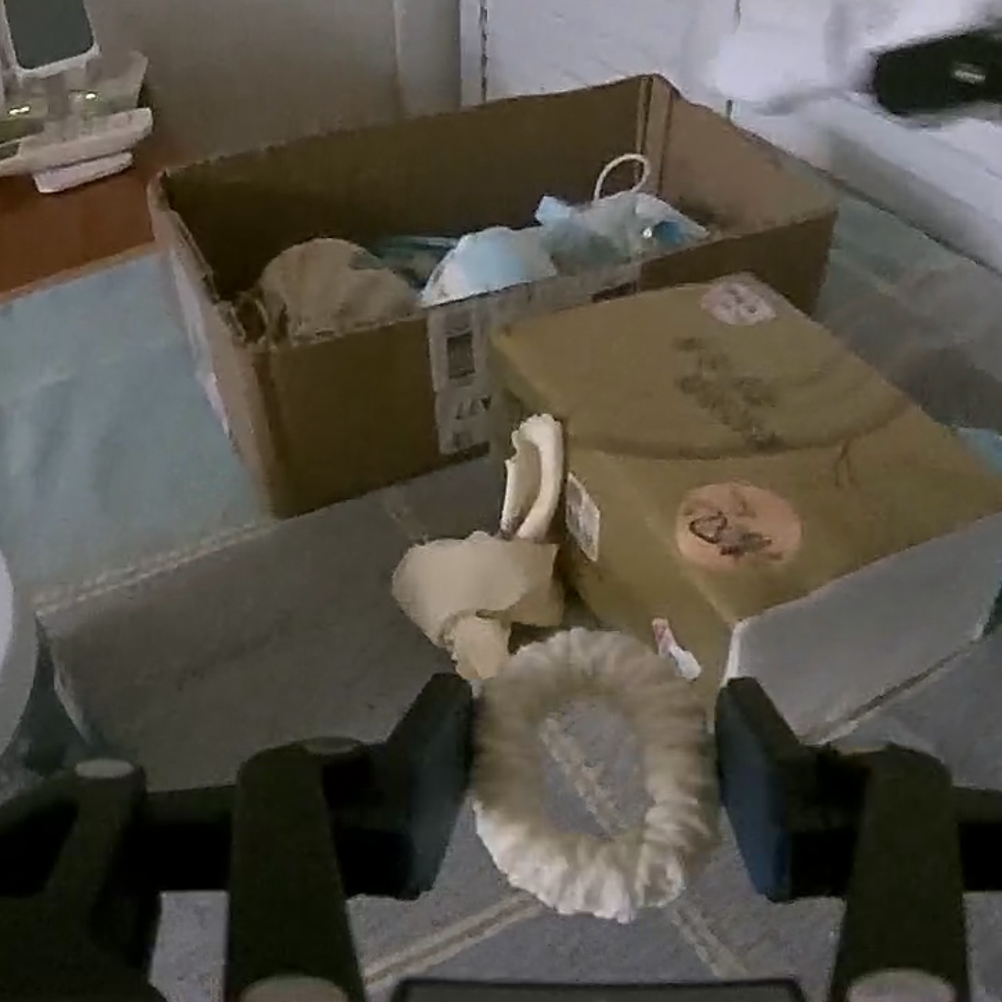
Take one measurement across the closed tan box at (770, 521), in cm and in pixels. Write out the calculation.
Real size ≈ 15.5 cm
Edge pixels: (526, 320), (941, 661)
Size in the image = sqrt((941 - 526)^2 + (661 - 320)^2) = 537 px
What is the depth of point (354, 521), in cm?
32.3
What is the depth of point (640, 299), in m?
0.315
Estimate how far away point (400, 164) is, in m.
0.410
